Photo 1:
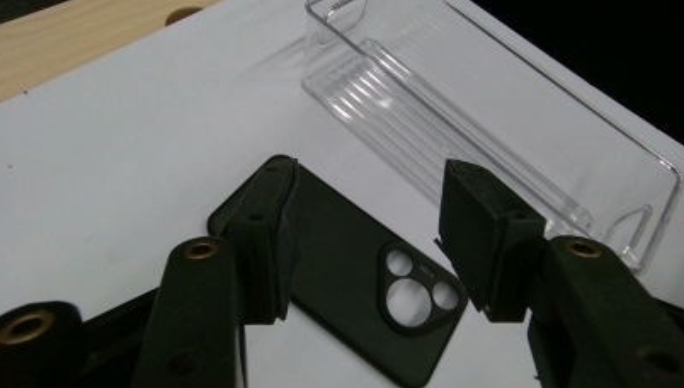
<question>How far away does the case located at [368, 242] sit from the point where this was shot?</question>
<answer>~24.3 centimeters</answer>
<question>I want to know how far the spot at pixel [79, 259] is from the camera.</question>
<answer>~21.9 centimeters</answer>
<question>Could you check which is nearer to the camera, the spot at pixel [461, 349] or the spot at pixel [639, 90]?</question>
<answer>the spot at pixel [461, 349]</answer>
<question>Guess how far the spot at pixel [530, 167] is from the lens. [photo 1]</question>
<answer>~30.9 centimeters</answer>
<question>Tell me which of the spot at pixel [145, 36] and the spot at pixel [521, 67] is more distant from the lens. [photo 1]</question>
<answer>the spot at pixel [521, 67]</answer>
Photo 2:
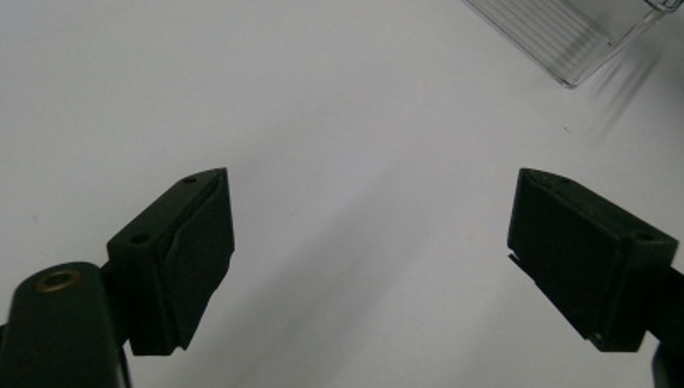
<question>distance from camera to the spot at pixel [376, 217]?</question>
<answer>~19.8 centimeters</answer>
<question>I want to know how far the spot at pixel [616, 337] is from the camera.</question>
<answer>~7.3 centimeters</answer>
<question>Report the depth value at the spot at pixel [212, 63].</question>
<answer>~21.5 centimeters</answer>
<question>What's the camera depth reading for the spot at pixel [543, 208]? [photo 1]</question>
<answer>~20.9 centimeters</answer>
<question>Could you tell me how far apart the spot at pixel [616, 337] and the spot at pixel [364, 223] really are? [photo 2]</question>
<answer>~13.0 centimeters</answer>
